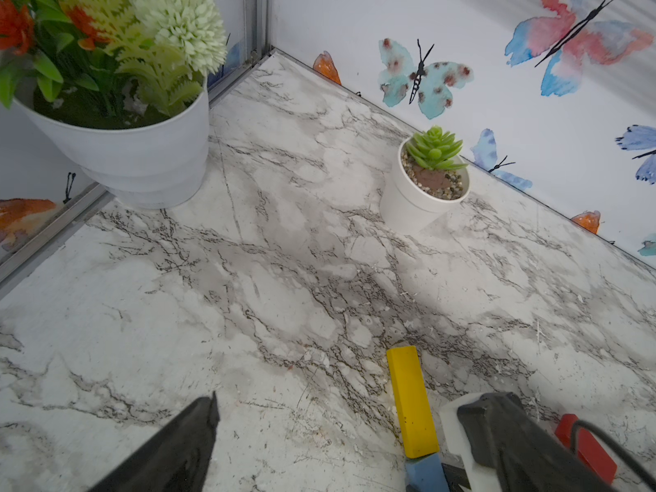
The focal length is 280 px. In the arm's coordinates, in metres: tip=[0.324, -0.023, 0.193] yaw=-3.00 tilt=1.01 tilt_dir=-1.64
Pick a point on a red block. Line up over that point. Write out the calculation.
Red block: pixel (592, 453)
Spot straight below the gripper: (283, 413)
Gap right in the image ≈ 0.329 m
Gap up in the image ≈ -0.039 m
Image right, in the arm's axes = (cos(yaw), sin(yaw)) = (cos(-3.00), sin(-3.00)) = (-0.990, -0.141)
Image up, in the arm's axes = (-sin(yaw), cos(yaw)) = (0.141, -0.990)
Move = gap right × image right + gap up × image up = 0.329 × (-0.990, -0.141) + (-0.039) × (0.141, -0.990) = (-0.331, -0.008) m
Target = tip + move = (0.324, -0.023) + (-0.331, -0.008) = (-0.007, -0.031) m
Distance to move = √((-0.331)² + (-0.008)²) = 0.331 m
Lined up to begin with (within 0.02 m)? 0.331 ≥ 0.02, so no
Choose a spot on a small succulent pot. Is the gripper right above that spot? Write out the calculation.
Small succulent pot: pixel (411, 207)
Spot straight below the gripper: (283, 413)
Gap right in the image ≈ 0.118 m
Gap up in the image ≈ 0.191 m
Image right, in the arm's axes = (cos(yaw), sin(yaw)) = (cos(-3.00), sin(-3.00)) = (-0.990, -0.141)
Image up, in the arm's axes = (-sin(yaw), cos(yaw)) = (0.141, -0.990)
Move = gap right × image right + gap up × image up = 0.118 × (-0.990, -0.141) + 0.191 × (0.141, -0.990) = (-0.090, -0.206) m
Target = tip + move = (0.324, -0.023) + (-0.090, -0.206) = (0.234, -0.229) m
Distance to move = √((-0.090)² + (-0.206)²) = 0.225 m
Lined up (within 0.02 m)? 0.225 ≥ 0.02, so no
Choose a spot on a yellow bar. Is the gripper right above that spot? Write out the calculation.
Yellow bar: pixel (420, 436)
Spot straight below the gripper: (283, 413)
Gap right in the image ≈ 0.126 m
Gap up in the image ≈ -0.019 m
Image right, in the arm's axes = (cos(yaw), sin(yaw)) = (cos(-3.00), sin(-3.00)) = (-0.990, -0.141)
Image up, in the arm's axes = (-sin(yaw), cos(yaw)) = (0.141, -0.990)
Move = gap right × image right + gap up × image up = 0.126 × (-0.990, -0.141) + (-0.019) × (0.141, -0.990) = (-0.127, 0.001) m
Target = tip + move = (0.324, -0.023) + (-0.127, 0.001) = (0.197, -0.022) m
Distance to move = √((-0.127)² + 0.001²) = 0.127 m
Lined up (within 0.02 m)? 0.127 ≥ 0.02, so no
